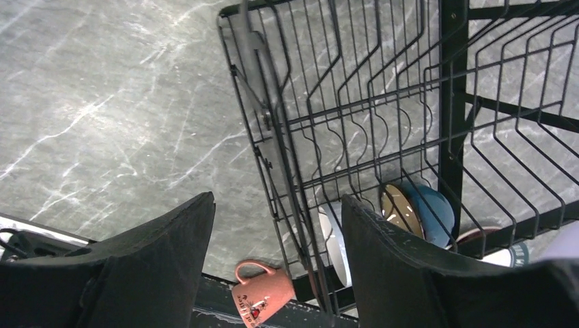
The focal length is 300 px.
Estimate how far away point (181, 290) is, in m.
0.104
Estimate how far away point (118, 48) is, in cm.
32.7
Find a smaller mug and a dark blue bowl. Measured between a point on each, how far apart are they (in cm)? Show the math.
Smaller mug: pixel (262, 293), depth ≈ 45.0 cm
Dark blue bowl: pixel (435, 234), depth ≈ 37.5 cm
Offset across the image ≈ 25.2 cm
Depth offset = 45.0 − 37.5 = 7.5 cm
Total distance = √(offset across the image² + depth offset²) = √(25.2² + 7.5²) = 26.3 cm
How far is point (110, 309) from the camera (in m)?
0.063
